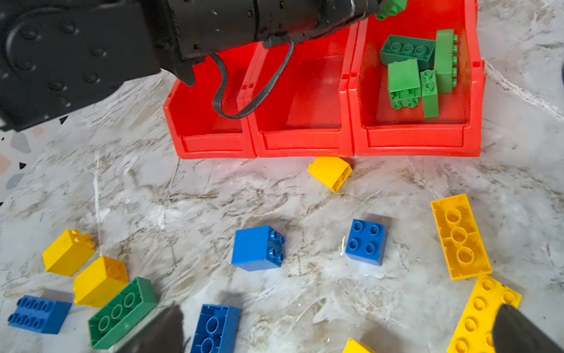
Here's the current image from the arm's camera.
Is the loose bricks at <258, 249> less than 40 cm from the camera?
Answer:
Yes.
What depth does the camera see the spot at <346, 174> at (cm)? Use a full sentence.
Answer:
From the viewpoint of this photo, the spot at <346, 174> is 34.0 cm away.
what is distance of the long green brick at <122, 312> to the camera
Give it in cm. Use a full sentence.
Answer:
The distance between the lens and the long green brick at <122, 312> is 38.6 cm.
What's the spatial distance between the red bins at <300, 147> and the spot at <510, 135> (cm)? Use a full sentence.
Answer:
Going straight from the red bins at <300, 147> to the spot at <510, 135> covers 21.8 cm.
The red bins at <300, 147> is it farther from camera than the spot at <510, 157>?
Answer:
Yes.
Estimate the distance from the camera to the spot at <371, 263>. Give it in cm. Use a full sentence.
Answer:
Along the camera's viewing axis, the spot at <371, 263> is 29.0 cm out.
